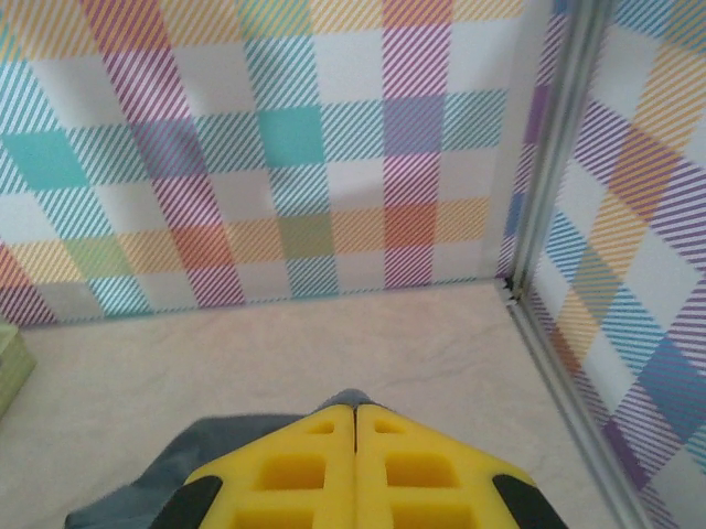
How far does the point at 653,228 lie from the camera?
0.487m

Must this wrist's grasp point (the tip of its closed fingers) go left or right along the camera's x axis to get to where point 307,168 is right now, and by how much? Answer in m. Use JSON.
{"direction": "left", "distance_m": 0.063}

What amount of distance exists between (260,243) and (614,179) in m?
0.524

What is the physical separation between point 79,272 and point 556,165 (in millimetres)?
795

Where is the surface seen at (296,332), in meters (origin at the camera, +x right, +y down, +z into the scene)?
(-0.087, 0.112, 0.732)

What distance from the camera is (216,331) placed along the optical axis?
74.4 centimetres

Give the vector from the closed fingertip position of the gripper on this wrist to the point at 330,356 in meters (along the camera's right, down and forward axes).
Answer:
(-0.029, 0.109, 0.595)

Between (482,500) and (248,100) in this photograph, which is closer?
(482,500)

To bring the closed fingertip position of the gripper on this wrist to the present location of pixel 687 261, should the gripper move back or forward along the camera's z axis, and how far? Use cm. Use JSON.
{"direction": "forward", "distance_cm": 35.1}

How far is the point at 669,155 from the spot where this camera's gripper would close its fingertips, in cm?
51.7

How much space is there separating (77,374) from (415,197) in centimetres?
61.3

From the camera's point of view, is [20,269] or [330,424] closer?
[330,424]

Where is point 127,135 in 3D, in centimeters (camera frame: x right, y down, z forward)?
(-30.4, -18.1, 59.4)

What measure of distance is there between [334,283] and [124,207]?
1.214ft

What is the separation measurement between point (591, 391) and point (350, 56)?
59.0 cm

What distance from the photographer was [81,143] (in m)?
0.596

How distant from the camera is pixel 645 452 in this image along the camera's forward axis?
0.535m

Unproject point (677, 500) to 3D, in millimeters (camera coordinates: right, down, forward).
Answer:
(376, 268, 491)

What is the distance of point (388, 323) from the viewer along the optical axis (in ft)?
2.412

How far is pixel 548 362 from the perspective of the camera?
664 mm

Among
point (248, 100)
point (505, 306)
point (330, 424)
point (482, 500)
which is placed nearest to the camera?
point (482, 500)

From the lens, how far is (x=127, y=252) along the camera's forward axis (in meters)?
0.719

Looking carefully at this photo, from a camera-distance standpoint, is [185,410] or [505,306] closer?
[185,410]

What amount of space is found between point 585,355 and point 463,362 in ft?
0.597

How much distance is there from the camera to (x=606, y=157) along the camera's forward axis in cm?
55.5

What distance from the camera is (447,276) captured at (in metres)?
0.816

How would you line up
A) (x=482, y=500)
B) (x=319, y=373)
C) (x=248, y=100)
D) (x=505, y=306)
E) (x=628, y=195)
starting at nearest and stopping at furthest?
1. (x=482, y=500)
2. (x=628, y=195)
3. (x=248, y=100)
4. (x=319, y=373)
5. (x=505, y=306)
